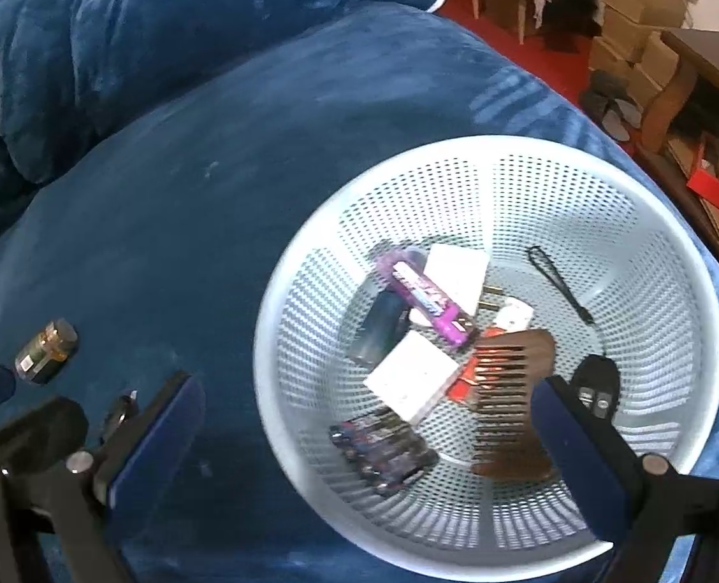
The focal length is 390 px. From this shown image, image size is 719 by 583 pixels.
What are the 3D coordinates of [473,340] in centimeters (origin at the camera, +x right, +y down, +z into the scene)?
(7.3, 3.2, 24.2)

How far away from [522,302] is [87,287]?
0.47 m

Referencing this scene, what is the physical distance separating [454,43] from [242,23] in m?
0.34

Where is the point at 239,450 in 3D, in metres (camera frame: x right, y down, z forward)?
(-0.086, 0.115, 0.258)

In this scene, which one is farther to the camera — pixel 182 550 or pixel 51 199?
pixel 51 199

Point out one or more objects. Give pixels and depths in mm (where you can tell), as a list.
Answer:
- folded blue blanket [125,7]: 407 mm
- brown wooden comb [507,409]: 220 mm
- purple tube [424,294]: 250 mm
- thin black cord [561,285]
- black key fob [596,387]: 206 mm

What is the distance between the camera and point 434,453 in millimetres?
223

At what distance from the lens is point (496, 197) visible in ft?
0.89

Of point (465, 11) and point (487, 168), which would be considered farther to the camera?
point (465, 11)

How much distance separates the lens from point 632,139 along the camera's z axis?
84.7cm

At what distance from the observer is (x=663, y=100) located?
66.9cm

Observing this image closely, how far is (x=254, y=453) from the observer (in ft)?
0.83

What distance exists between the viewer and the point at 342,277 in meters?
0.27

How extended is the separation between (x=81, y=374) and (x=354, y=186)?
34.7 centimetres

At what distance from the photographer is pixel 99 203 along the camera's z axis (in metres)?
0.49

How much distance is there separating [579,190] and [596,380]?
0.413 ft

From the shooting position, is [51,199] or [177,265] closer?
[177,265]

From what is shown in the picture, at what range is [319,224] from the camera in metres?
0.25
